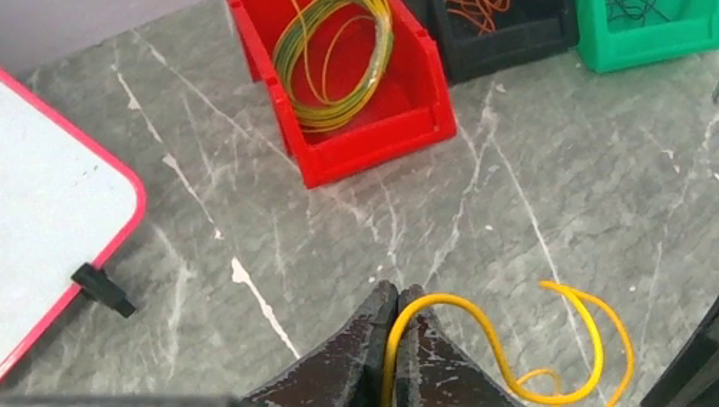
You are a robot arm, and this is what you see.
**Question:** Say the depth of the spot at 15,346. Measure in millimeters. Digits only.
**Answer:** 378

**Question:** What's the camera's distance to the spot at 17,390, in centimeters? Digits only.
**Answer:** 40.3

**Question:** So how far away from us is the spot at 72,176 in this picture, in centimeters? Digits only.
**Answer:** 40.3

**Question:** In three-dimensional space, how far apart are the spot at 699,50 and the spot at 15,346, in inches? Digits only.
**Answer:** 21.4

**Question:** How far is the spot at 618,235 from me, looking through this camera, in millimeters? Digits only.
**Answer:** 431

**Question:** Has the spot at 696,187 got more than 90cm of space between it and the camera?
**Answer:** no

